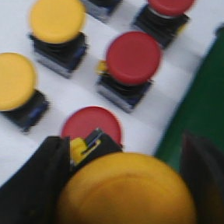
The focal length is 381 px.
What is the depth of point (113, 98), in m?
0.305
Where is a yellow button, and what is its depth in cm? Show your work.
Pixel: (125, 212)
Edges: (57, 215), (195, 215)
Size in pixels = 195 - 57 = 138 px
True size: about 3.7 cm
Depth = focal length * true size / size in pixels = 381 * 3.7 / 138 = 10.2 cm
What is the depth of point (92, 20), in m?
0.343
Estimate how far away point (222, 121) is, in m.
0.247
